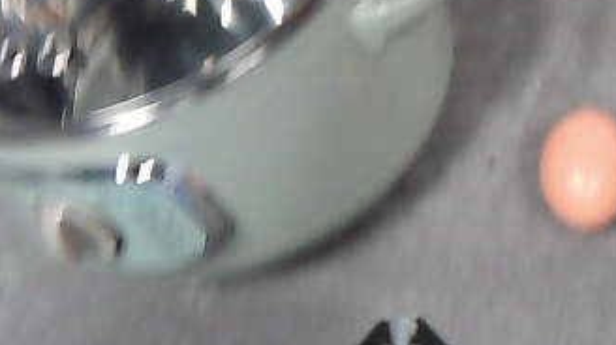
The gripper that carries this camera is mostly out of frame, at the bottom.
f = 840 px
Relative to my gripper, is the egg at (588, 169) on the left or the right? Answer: Aligning the TCP with the egg at (588, 169) requires a shift to the right.
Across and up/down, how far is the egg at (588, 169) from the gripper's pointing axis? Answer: The sideways and vertical offset from the gripper's axis to the egg at (588, 169) is 8.3cm right and 5.8cm down.
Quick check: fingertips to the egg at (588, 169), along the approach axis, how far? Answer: Moving straight along its axis, the tool tip reaches the level of the egg at (588, 169) after 23.2cm.
